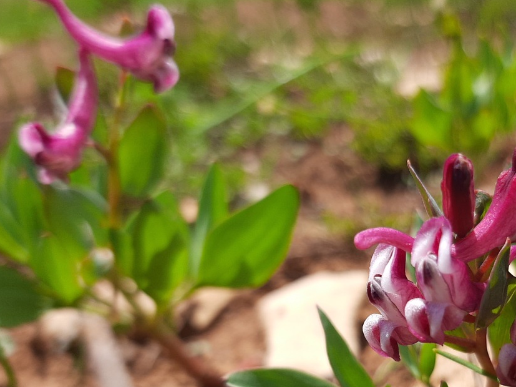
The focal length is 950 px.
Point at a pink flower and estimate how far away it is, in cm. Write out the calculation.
Location: (65, 134)
Edges: (40, 181), (91, 58)
Apparent size = √((91 − 40)² + (181 − 58)²) = 133 px
Actual size ≈ 2.3 cm
Distance = focal length × actual size ÷ apparent size = 950 × 2.3 ÷ 133 = 16.4 cm
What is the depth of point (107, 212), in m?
0.178
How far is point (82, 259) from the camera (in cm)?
17.7
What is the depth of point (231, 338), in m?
0.225
